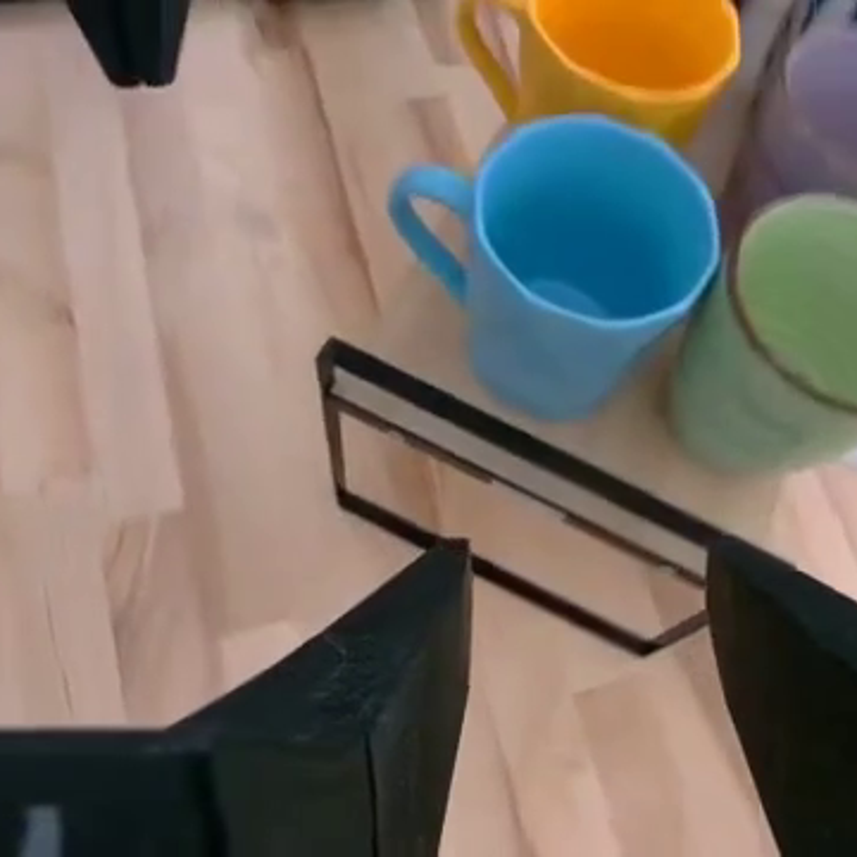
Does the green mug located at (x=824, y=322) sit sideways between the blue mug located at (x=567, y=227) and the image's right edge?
yes
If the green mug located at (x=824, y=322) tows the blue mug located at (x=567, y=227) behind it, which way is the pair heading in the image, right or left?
right
